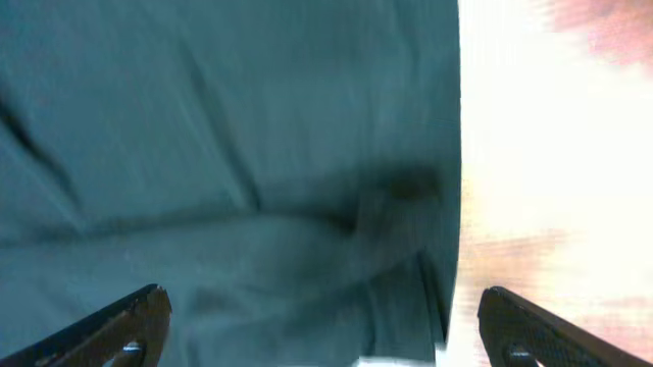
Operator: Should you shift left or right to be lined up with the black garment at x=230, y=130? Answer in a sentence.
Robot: The lateral correction needed for the black garment at x=230, y=130 is to the left.
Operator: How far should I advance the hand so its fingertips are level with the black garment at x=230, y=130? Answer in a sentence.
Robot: The axial distance from the jaws to the black garment at x=230, y=130 is 13.8 centimeters.
